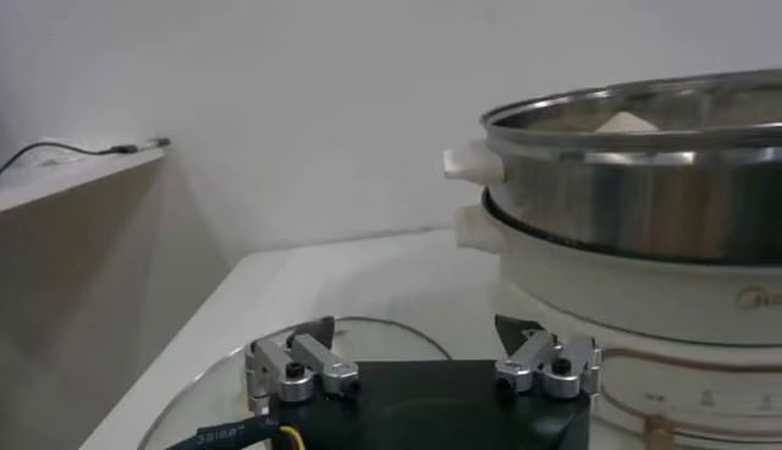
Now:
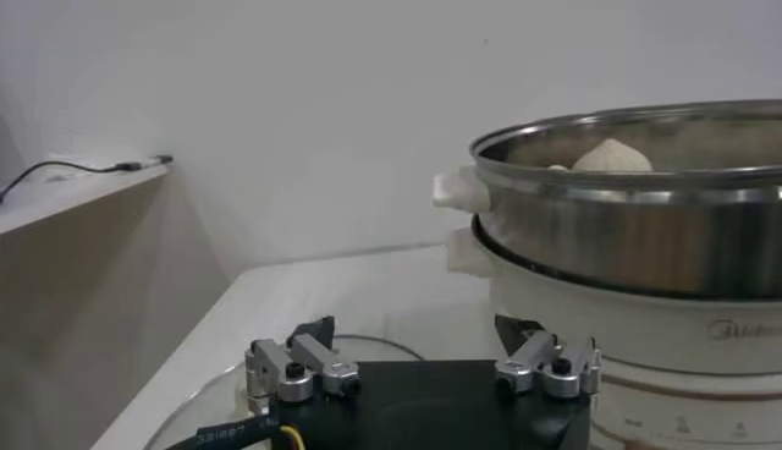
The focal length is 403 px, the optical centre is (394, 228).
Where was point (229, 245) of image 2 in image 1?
[228, 230]
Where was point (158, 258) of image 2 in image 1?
[156, 244]
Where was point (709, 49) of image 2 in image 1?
[720, 25]
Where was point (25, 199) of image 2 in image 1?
[16, 182]
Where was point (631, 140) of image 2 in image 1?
[644, 112]
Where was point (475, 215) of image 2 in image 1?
[486, 191]
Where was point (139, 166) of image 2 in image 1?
[136, 149]
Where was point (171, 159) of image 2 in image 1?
[168, 142]
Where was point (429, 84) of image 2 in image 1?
[433, 63]
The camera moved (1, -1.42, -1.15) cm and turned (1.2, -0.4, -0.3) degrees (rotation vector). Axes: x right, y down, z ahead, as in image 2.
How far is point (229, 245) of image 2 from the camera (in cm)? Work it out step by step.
Match in image 1: (228, 230)
Lens distortion: small
Corrected for the turn = (228, 230) rotated by (-1.2, 0.4, 0.3) degrees = (231, 238)
Shift in y = 238 - 245 = -7 px, too small to triangulate
Depth by eye ≈ 74.3 cm
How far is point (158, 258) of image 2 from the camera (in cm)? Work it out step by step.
Match in image 1: (156, 244)
Lens distortion: small
Corrected for the turn = (156, 244) rotated by (-1.2, 0.4, 0.3) degrees = (159, 251)
Shift in y = 251 - 258 = -7 px, too small to triangulate
Depth by eye ≈ 76.0 cm
